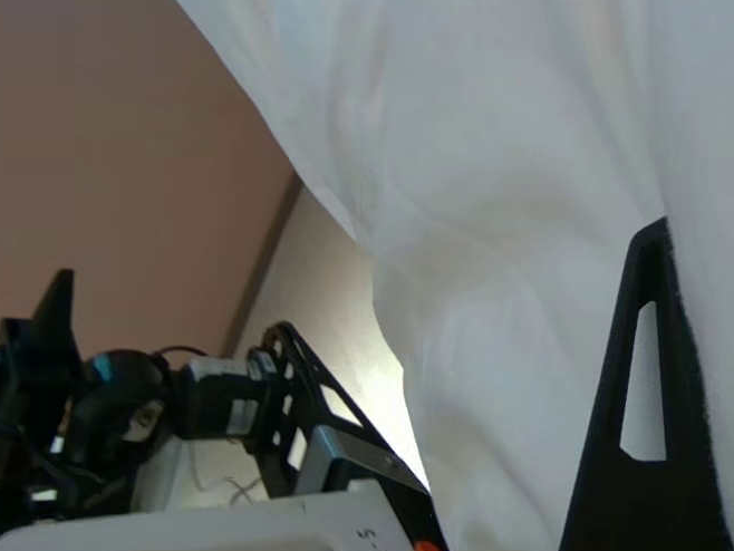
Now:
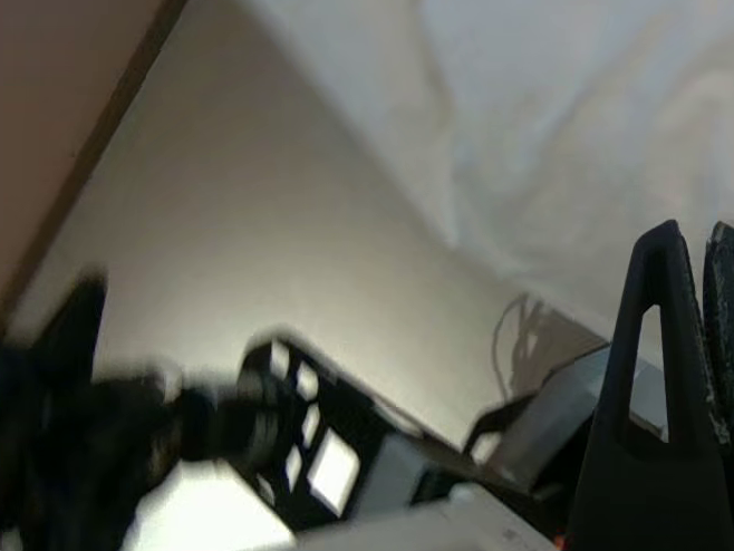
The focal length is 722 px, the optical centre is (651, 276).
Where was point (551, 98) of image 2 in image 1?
[328, 78]
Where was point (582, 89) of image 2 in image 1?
[340, 68]
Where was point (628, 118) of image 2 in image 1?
[364, 98]
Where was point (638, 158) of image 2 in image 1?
[376, 141]
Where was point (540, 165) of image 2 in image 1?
[337, 147]
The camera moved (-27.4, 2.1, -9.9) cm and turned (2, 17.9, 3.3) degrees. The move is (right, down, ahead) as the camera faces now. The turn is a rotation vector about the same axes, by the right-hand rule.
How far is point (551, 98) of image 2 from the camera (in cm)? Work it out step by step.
Match in image 1: (328, 78)
Lens distortion: small
Without the rotation = (328, 78) rotated by (-2, -17.9, -3.3) degrees = (-8, 93)
Shift in x = -8 − 551 = -559 px
Pixels from centre = -8 − 651 = -659 px
Depth = (focal length × move right − pixels from centre × move ahead) / shift = (722 × (-27.4) − (-659) × (-9.9)) / (-559) = (-19782.8 − 6524.1) / (-559) = -26306.9 / (-559) = 47.1 cm
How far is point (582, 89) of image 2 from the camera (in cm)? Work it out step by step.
Match in image 1: (340, 68)
Lens distortion: small
Without the rotation = (340, 68) rotated by (-2, -17.9, -3.3) degrees = (10, 82)
Shift in x = 10 − 582 = -572 px
Pixels from centre = 10 − 651 = -641 px
Depth = (focal length × move right − pixels from centre × move ahead) / shift = (722 × (-27.4) − (-641) × (-9.9)) / (-572) = (-19782.8 − 6345.9) / (-572) = -26128.7 / (-572) = 45.7 cm
